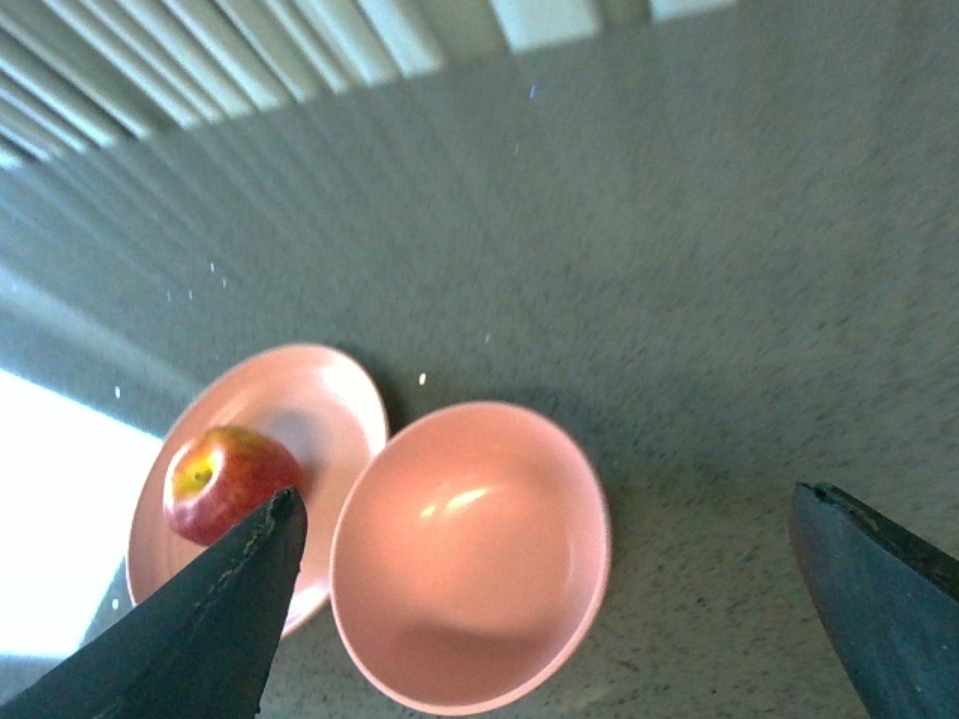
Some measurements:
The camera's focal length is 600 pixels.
how to center the jaws on the bowl @ (474, 547)? left or right, up or down, how much
I need it in cm.
Answer: 1.2 cm to the left and 17.3 cm down
tool tip to the apple @ (231, 468), distance please
I need it in cm.
Answer: 27.9 cm
Distance between end-effector fingertips and the plate @ (307, 396), in cm?
Answer: 35.1 cm
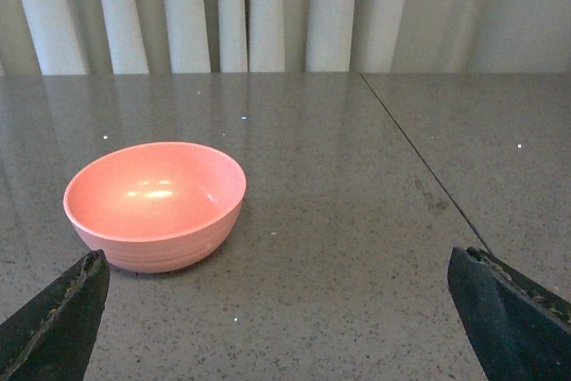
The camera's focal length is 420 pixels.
tool tip to the bowl @ (152, 204), distance please
I need it in cm.
Answer: 28.8 cm
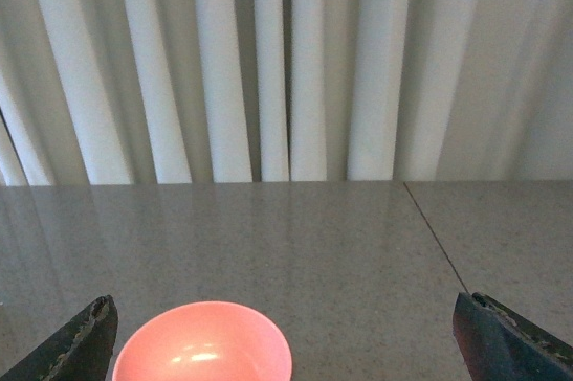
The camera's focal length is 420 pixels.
tool tip to the bowl @ (201, 376), distance please
I need it in cm.
Answer: 29.8 cm
